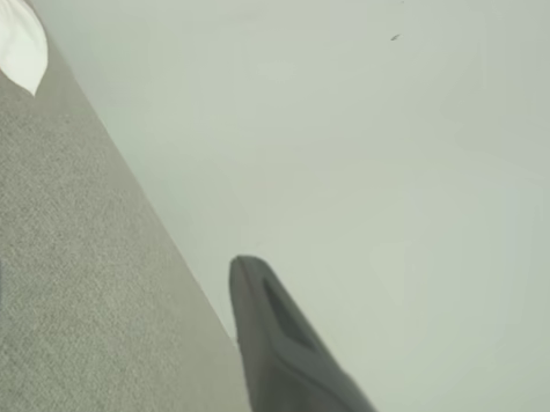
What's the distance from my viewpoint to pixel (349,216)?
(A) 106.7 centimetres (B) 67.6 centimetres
B
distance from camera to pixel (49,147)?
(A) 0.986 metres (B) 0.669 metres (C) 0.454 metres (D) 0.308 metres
D
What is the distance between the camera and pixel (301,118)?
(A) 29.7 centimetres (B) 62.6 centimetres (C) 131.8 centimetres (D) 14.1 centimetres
B
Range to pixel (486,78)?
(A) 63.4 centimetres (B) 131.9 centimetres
A
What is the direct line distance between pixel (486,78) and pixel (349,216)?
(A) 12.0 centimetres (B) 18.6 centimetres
B
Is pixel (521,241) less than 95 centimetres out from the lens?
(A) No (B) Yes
B
